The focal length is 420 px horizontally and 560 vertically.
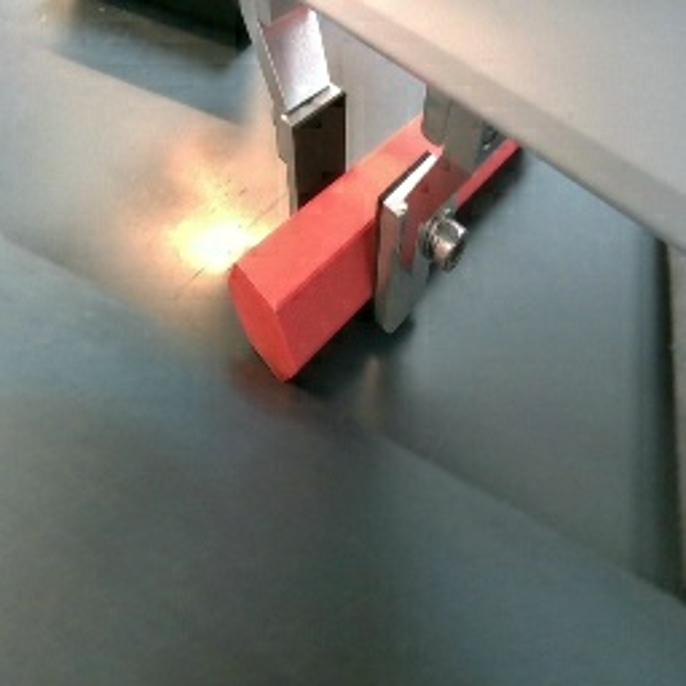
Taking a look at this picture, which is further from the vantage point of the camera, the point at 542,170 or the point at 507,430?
the point at 542,170

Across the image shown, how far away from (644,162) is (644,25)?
13mm

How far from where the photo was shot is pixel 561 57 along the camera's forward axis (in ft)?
0.199

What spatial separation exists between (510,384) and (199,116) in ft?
0.534

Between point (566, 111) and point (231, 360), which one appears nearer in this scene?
point (566, 111)

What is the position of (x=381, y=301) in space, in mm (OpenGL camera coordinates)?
(15, 10, -137)

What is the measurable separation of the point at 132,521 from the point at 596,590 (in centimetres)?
9.2

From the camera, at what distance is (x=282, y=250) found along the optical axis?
0.127 m

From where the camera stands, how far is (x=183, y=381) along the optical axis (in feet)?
0.335

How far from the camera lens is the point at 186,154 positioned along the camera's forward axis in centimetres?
18.4

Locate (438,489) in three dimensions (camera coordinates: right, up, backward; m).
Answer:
(0.025, -0.027, -0.102)

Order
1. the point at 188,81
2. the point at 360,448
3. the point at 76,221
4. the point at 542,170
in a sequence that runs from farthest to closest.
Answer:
the point at 188,81
the point at 542,170
the point at 76,221
the point at 360,448

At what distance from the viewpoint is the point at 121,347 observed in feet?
0.347

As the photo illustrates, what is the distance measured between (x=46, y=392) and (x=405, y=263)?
0.317 feet

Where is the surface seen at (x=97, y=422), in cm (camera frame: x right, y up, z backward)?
(-4.4, -1.1, -7.7)

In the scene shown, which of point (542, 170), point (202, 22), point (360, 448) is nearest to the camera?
point (360, 448)

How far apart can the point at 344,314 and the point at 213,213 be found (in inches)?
2.73

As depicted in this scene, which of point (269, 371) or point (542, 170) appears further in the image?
point (542, 170)

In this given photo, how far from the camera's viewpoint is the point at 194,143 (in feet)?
0.616

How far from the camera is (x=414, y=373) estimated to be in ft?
0.457

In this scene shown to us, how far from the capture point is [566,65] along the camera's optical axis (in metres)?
0.061

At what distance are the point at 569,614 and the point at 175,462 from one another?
0.077 m

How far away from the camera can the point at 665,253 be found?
163 mm
